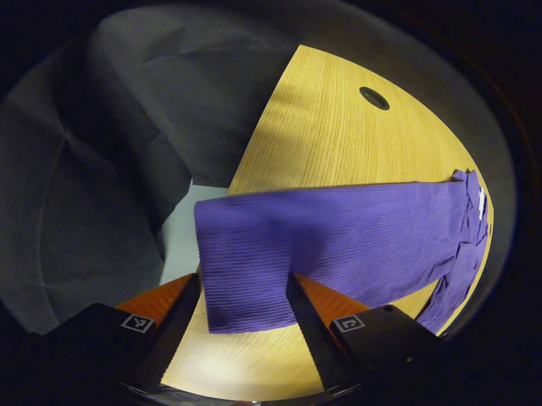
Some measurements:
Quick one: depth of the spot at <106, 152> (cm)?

28

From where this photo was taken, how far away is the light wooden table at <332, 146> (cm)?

17

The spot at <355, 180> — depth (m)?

0.17

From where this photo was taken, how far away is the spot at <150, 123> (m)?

0.39

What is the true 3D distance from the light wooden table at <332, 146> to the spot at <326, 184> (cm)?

5

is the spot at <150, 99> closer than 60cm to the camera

yes

